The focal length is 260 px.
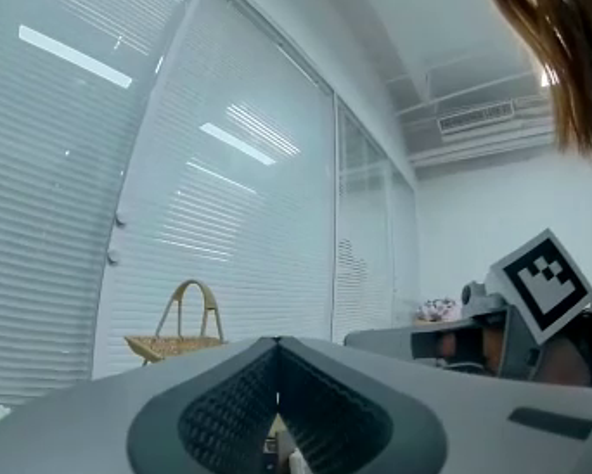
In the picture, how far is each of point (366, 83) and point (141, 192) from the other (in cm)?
230.6

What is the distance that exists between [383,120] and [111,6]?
2.486 metres

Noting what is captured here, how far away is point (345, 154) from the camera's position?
1639mm

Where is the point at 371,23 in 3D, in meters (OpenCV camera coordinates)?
(0.785, -2.097, 2.077)

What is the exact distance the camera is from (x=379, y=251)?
77.85 inches

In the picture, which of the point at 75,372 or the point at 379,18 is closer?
the point at 75,372

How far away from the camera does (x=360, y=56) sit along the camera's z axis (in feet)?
7.214

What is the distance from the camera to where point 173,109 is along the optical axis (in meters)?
0.702

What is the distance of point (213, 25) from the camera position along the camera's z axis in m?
0.825

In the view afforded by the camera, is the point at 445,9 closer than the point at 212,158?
No

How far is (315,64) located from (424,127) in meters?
2.518

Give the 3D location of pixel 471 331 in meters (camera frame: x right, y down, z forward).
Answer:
(0.125, 0.068, 0.165)

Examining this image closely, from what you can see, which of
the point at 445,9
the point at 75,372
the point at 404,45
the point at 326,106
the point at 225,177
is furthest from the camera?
the point at 404,45

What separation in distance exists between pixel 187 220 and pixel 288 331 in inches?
24.82

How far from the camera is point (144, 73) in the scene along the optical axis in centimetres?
61.5

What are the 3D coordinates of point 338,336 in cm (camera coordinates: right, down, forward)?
(23.3, 54.5, 139.0)

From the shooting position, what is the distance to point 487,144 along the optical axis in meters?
2.717

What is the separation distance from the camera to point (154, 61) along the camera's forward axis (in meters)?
0.640

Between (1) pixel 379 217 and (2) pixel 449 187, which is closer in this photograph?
(1) pixel 379 217

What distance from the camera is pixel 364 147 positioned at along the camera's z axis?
1946 mm

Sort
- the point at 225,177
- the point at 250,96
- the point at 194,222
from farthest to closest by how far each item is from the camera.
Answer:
the point at 250,96 → the point at 225,177 → the point at 194,222

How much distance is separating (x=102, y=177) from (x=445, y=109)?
12.896 ft

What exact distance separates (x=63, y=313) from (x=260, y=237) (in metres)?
0.677
